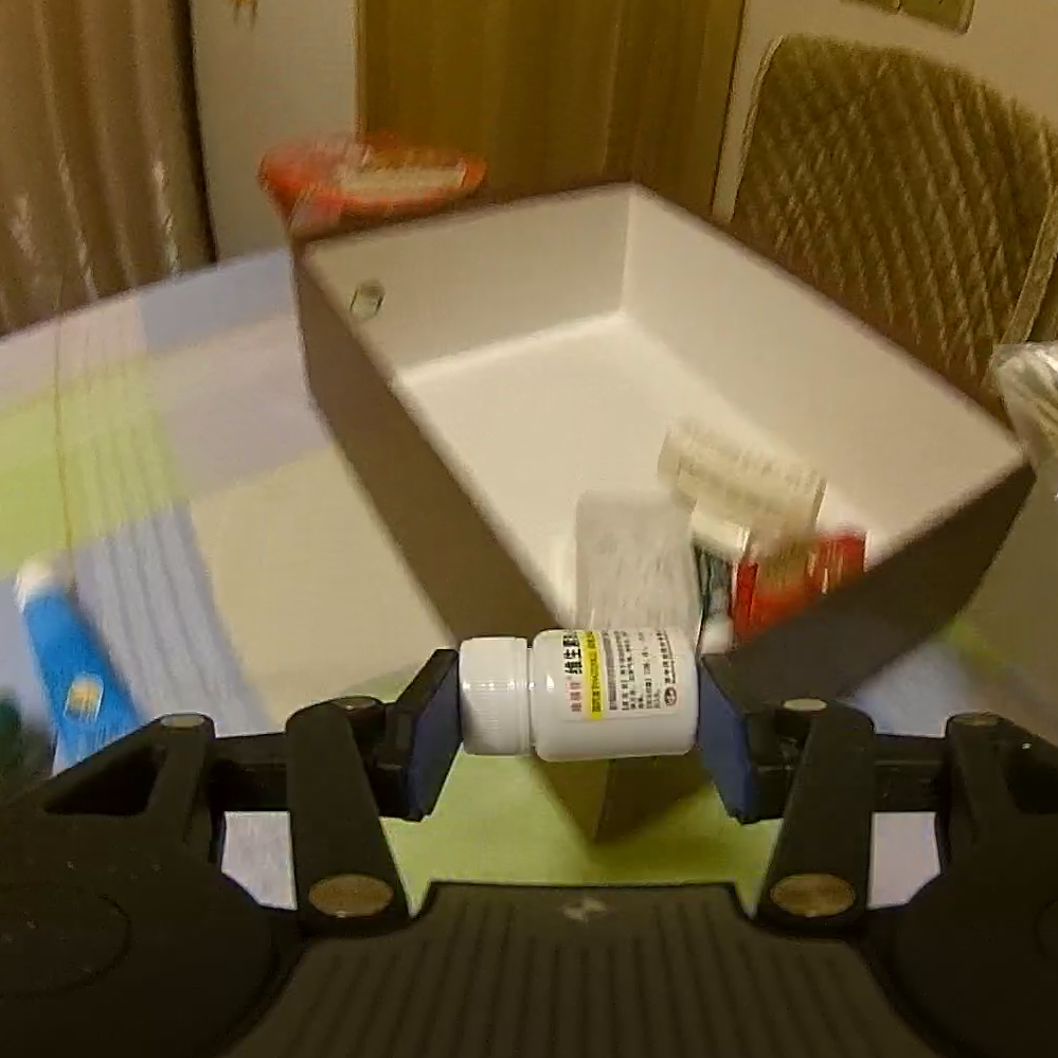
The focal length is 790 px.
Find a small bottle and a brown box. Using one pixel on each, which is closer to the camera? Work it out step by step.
Small bottle: pixel (573, 693), depth ≈ 13.2 cm
Brown box: pixel (502, 363), depth ≈ 52.0 cm
Depths: 13.2 < 52.0
Answer: small bottle
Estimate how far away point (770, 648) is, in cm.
23.4
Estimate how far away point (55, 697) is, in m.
0.282
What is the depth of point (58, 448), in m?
0.424
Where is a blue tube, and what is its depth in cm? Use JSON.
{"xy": [90, 702], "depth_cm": 28.6}
